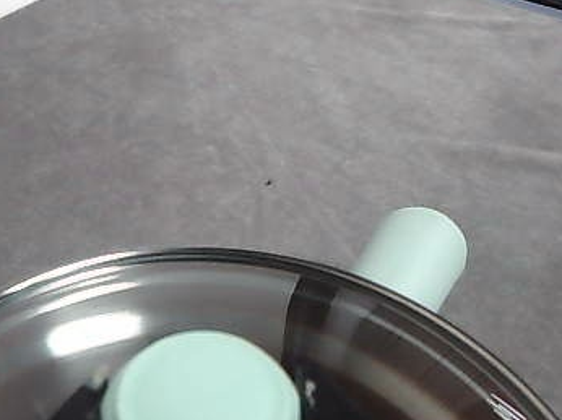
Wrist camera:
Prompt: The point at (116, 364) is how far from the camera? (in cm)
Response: 16.9 cm

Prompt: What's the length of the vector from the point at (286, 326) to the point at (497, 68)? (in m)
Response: 0.489 m

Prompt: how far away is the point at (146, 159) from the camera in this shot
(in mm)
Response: 465 mm

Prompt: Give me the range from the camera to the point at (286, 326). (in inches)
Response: 7.0 in

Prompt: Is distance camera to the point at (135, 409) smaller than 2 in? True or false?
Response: false

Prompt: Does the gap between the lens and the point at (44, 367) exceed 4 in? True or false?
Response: true

